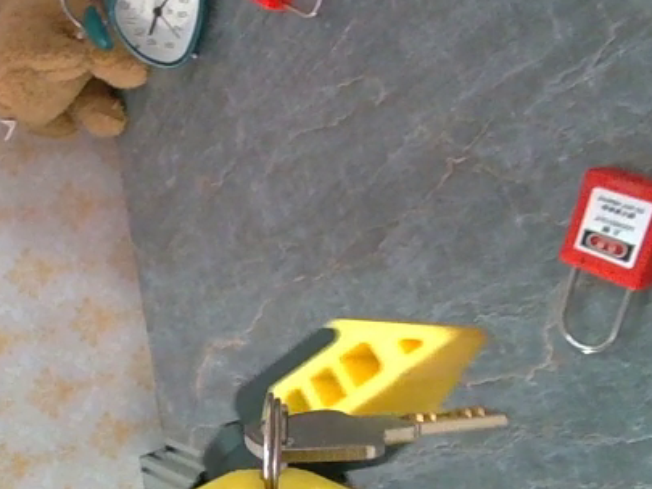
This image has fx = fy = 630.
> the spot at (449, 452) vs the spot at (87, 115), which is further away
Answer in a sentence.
Between the spot at (449, 452) and the spot at (87, 115), the one lying at greater depth is the spot at (87, 115).
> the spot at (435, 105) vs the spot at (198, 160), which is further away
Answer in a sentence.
Between the spot at (435, 105) and the spot at (198, 160), the one lying at greater depth is the spot at (198, 160).
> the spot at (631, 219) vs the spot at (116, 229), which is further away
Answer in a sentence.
Between the spot at (631, 219) and the spot at (116, 229), the one lying at greater depth is the spot at (116, 229).
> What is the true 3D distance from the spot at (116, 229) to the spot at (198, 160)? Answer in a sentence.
Measured in 3D, the distance from the spot at (116, 229) to the spot at (198, 160) is 24.8 cm.
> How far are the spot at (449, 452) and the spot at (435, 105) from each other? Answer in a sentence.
Going straight from the spot at (449, 452) to the spot at (435, 105) covers 21.4 cm.
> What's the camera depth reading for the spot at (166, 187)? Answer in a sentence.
The photo places the spot at (166, 187) at a depth of 61.9 cm.
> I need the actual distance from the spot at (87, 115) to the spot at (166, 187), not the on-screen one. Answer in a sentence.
The estimated distance from the spot at (166, 187) to the spot at (87, 115) is 12.2 cm.
